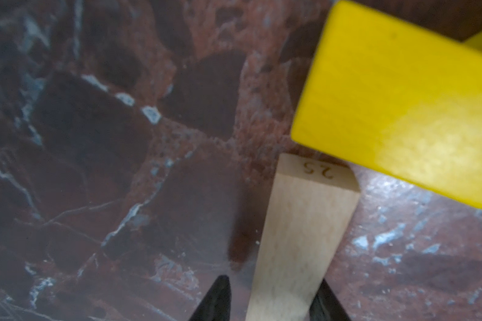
How far apart sideways are the gripper tips and the yellow block at x=412, y=106, and in what direction, in inches?
1.2 right
Does pointing the jaws straight at the yellow block at x=412, y=106 require an upward or a downward shift in the gripper camera image?
up
